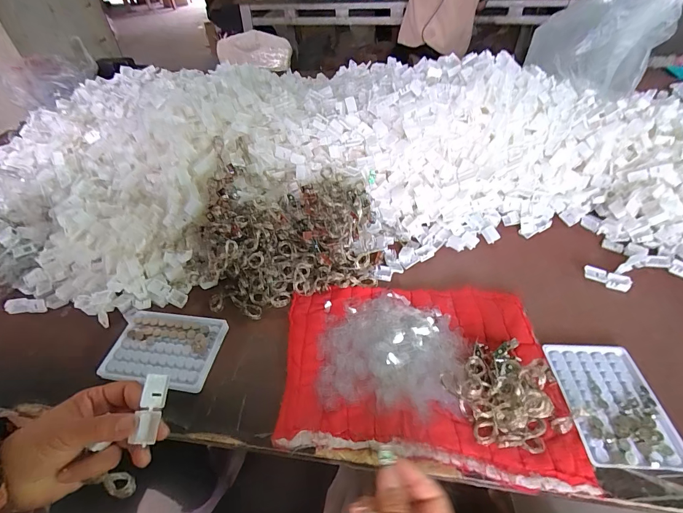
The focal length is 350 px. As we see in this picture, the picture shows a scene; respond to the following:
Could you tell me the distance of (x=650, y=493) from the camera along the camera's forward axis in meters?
0.328

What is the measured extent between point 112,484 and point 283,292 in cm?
26.7

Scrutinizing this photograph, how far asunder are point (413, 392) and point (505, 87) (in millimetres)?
501

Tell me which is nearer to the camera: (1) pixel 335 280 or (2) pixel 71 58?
(1) pixel 335 280

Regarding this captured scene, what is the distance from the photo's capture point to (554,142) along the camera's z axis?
628 millimetres

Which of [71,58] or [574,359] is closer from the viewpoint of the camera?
[574,359]

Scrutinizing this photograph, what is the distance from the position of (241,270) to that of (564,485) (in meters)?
0.422

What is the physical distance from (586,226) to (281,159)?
0.525 meters

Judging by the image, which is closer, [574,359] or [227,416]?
[227,416]

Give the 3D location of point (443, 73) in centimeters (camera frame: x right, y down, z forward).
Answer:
(18.9, -34.2, 65.4)

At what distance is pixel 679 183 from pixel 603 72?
0.359 metres

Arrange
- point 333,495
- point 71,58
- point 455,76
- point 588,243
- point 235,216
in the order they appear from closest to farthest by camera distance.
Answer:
1. point 235,216
2. point 588,243
3. point 455,76
4. point 333,495
5. point 71,58

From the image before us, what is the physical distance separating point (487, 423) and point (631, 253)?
0.375m

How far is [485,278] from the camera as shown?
20.83 inches

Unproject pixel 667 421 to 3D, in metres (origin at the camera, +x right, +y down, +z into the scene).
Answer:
(0.328, 0.166, 0.362)

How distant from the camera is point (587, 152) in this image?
0.632m

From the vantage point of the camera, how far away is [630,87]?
80.3 cm

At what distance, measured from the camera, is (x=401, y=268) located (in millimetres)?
515

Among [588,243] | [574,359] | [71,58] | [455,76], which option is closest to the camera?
[574,359]

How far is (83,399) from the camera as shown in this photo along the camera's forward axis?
0.302m

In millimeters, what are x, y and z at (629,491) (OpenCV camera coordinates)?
(265, 216, 329)

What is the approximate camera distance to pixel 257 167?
0.561 metres

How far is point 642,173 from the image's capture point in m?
0.600
